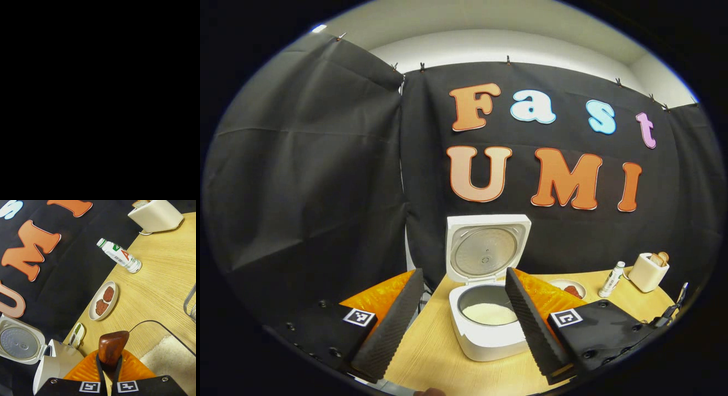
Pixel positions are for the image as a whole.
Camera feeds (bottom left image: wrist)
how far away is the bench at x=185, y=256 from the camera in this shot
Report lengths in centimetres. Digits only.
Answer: 25.0
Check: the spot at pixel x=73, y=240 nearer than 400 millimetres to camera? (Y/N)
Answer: N
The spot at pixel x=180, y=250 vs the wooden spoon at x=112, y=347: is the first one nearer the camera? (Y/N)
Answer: N
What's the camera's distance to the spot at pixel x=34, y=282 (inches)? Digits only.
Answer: 28.2
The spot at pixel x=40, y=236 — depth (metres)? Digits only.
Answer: 0.585
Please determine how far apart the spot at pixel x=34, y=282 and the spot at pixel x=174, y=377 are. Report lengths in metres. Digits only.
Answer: 0.860
